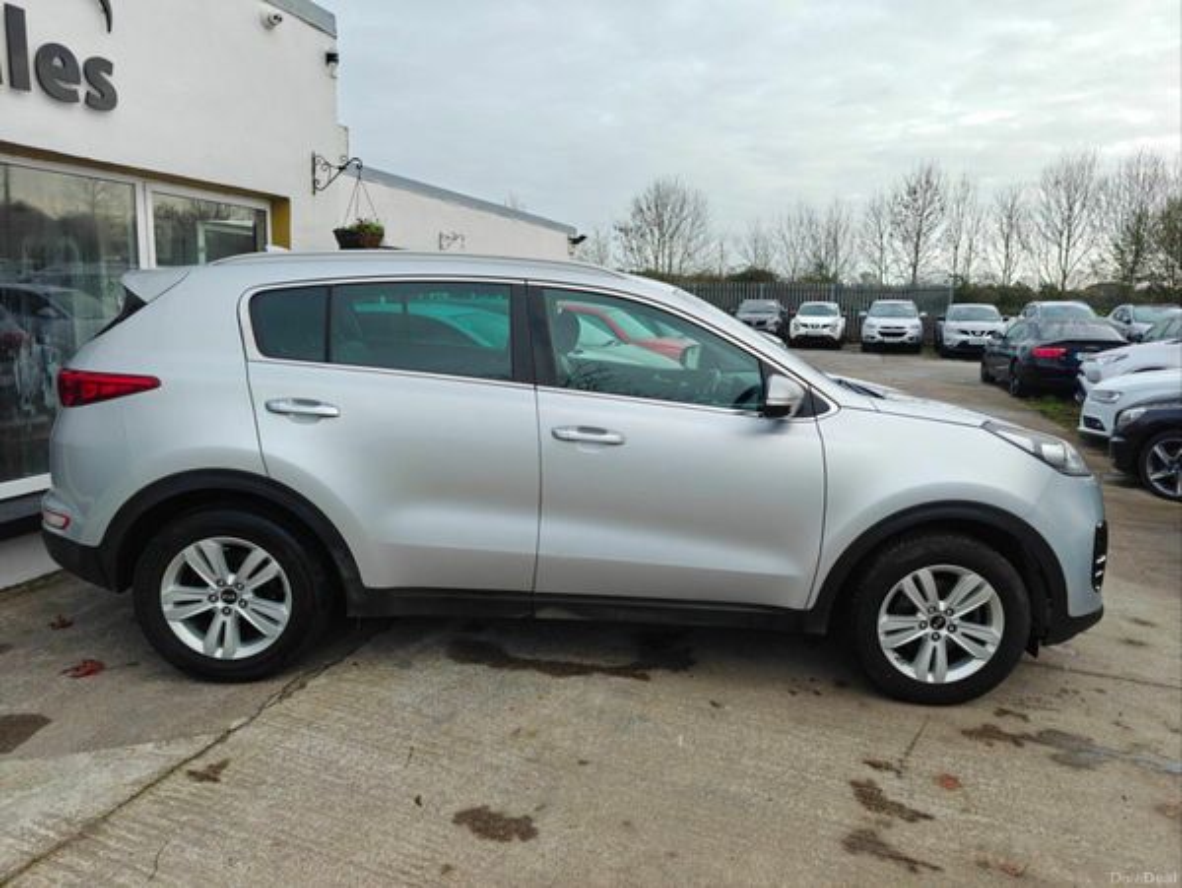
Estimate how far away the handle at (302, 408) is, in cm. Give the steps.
Endpoints: (264, 405), (340, 411)
Actual size ≈ 26.9 cm
Size in the image = √((340 - 264)² + (411 - 405)²) = 76 px
Focal length ≈ 820 px
Distance = focal length × actual size / size in the image = 820 × 26.9 / 76 = 290.2 cm
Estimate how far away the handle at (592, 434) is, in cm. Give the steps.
Endpoints: (551, 432), (623, 438)
Actual size ≈ 26.1 cm
Size in the image = √((623 - 551)² + (438 - 432)²) = 72 px
Distance = focal length × actual size / size in the image = 820 × 26.1 / 72 = 297.2 cm
